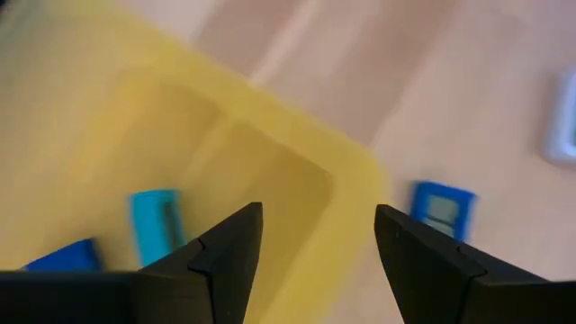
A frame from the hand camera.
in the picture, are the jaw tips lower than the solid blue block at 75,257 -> no
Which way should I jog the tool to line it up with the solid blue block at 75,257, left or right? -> left
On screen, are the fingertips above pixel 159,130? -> no
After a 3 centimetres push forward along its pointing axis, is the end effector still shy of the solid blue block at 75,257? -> yes
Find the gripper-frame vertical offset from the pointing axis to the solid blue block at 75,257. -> 5.4 centimetres down
